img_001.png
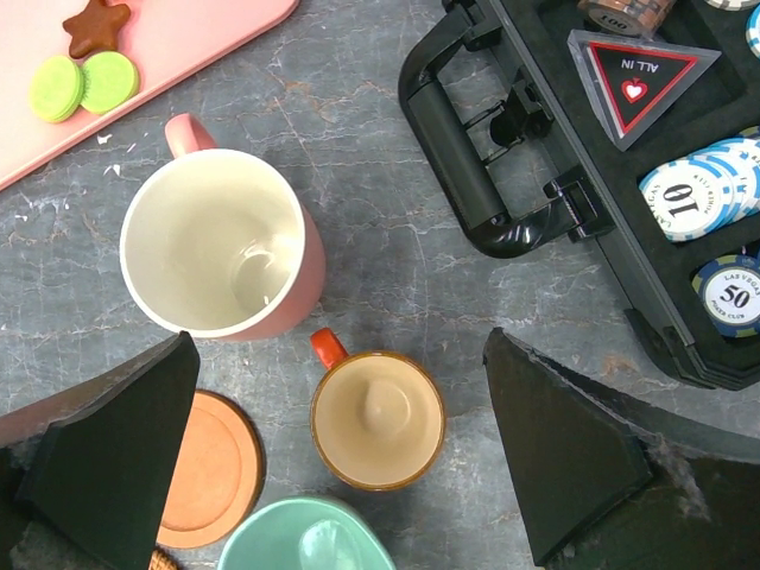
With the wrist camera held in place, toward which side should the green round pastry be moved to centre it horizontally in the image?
right
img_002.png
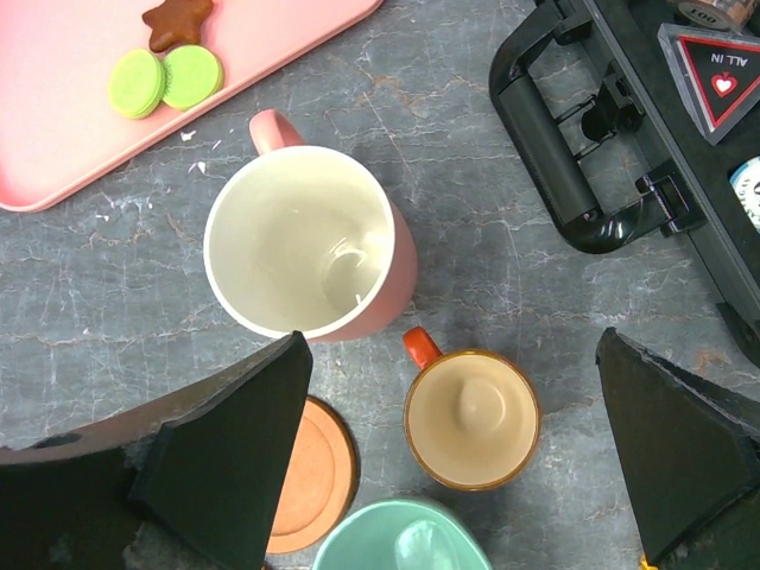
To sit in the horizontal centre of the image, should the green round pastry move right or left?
right
